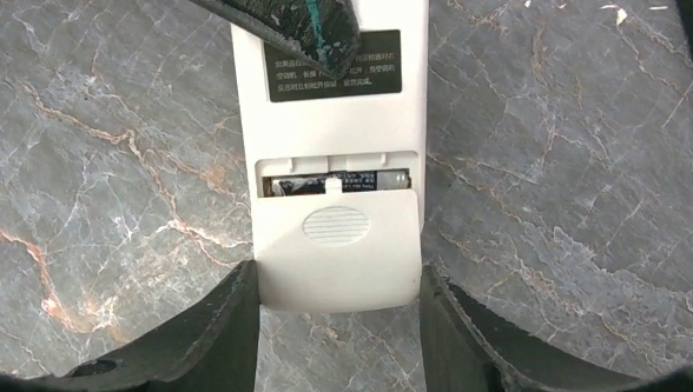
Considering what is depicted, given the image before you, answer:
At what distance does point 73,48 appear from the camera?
246mm

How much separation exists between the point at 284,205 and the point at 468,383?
8.0cm

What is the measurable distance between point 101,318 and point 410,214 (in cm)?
15.2

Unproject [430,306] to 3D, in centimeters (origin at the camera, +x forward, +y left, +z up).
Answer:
(12.0, -2.0, -2.6)

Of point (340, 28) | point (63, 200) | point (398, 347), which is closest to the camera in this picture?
point (340, 28)

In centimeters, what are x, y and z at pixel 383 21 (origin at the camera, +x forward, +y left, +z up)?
(13.7, -1.0, 4.6)

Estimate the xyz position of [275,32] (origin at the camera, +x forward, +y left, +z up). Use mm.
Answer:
(128, 18, 41)

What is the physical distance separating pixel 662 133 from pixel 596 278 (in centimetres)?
7.1

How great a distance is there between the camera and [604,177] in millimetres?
220

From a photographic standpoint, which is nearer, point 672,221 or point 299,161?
point 299,161

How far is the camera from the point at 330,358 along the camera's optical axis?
21.1 centimetres

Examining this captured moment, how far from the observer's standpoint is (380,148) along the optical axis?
0.488 ft

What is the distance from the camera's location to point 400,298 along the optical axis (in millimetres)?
149

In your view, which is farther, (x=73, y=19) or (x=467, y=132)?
(x=73, y=19)

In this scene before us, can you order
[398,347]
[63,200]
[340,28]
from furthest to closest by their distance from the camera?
[63,200] > [398,347] > [340,28]

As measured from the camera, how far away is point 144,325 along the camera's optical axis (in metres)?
0.218

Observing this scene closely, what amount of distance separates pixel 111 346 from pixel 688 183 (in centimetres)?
25.9

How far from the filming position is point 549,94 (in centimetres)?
22.8

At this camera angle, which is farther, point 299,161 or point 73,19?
point 73,19

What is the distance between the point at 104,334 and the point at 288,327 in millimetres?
81

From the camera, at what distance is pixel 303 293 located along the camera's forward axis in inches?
5.82

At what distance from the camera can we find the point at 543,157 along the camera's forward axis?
223mm

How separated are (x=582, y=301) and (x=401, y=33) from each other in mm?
141
